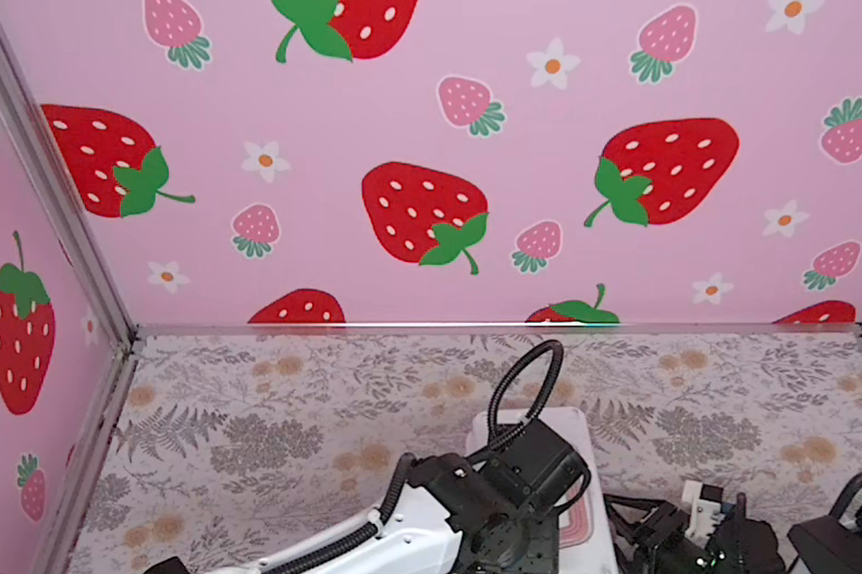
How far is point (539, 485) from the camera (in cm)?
66.2
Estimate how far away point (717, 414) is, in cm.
113.7
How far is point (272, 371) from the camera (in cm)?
119.1
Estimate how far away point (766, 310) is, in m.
1.271
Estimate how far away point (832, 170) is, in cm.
106.6
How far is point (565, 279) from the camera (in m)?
1.211
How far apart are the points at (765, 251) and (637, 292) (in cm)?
19.3
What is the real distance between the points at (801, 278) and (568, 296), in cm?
35.4
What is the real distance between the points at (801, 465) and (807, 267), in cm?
31.8
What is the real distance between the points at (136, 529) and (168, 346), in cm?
32.9
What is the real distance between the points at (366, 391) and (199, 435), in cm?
24.2
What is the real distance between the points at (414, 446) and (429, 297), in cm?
25.8
